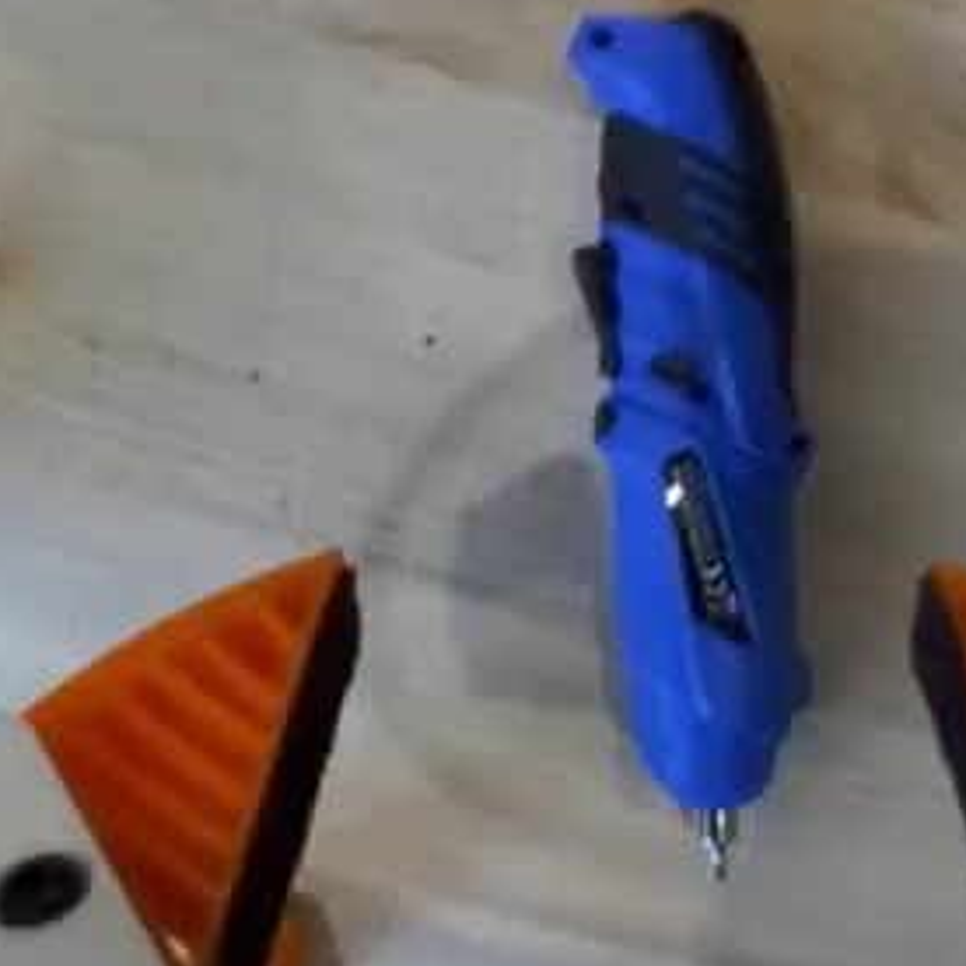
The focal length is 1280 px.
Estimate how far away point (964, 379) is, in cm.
35.0
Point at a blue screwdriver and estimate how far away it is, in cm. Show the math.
Pixel: (684, 271)
Endpoints: (602, 454), (807, 436)
Size in the image = √((807 − 602)² + (454 − 436)²) = 206 px
True size ≈ 5.2 cm
Distance = focal length × true size ÷ size in the image = 1280 × 5.2 ÷ 206 = 32.3 cm
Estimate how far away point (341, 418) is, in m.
0.355
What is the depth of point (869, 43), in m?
0.337
